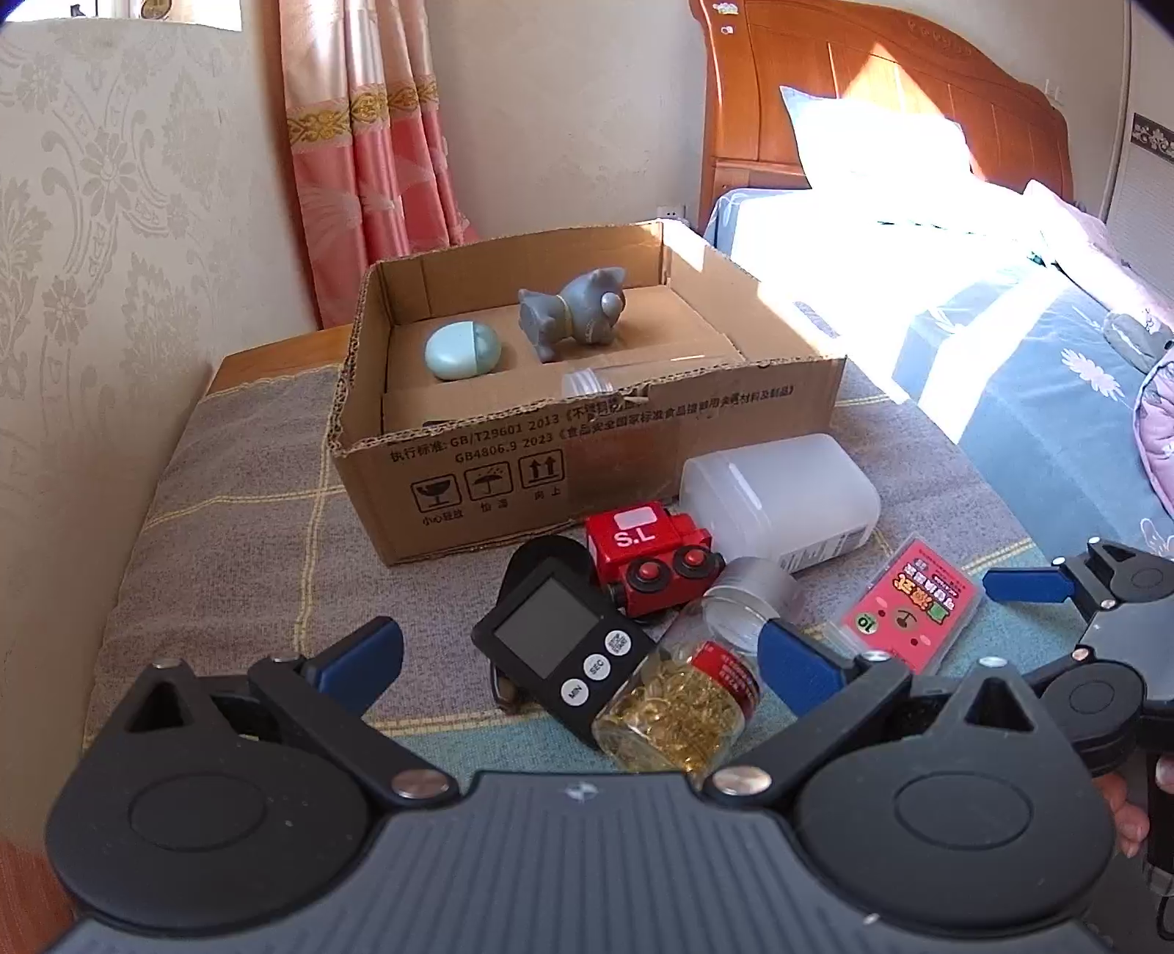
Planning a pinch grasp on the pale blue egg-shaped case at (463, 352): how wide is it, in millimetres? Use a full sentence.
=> The real width of the pale blue egg-shaped case at (463, 352) is roughly 51 millimetres.
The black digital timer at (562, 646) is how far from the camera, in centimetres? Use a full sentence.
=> From where the picture was taken, the black digital timer at (562, 646) is about 21.2 centimetres away.
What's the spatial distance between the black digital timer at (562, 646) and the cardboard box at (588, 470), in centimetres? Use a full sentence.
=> The distance from the black digital timer at (562, 646) to the cardboard box at (588, 470) is 8.3 centimetres.
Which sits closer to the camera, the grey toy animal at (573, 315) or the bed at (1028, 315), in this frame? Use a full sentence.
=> For the grey toy animal at (573, 315) versus the bed at (1028, 315), closer to the camera is the grey toy animal.
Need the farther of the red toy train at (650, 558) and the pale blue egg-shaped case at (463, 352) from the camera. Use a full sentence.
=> Between the pale blue egg-shaped case at (463, 352) and the red toy train at (650, 558), the one that lies farther from the camera is the pale blue egg-shaped case.
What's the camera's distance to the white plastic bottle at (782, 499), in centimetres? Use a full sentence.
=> The camera is separated from the white plastic bottle at (782, 499) by 23.4 centimetres.
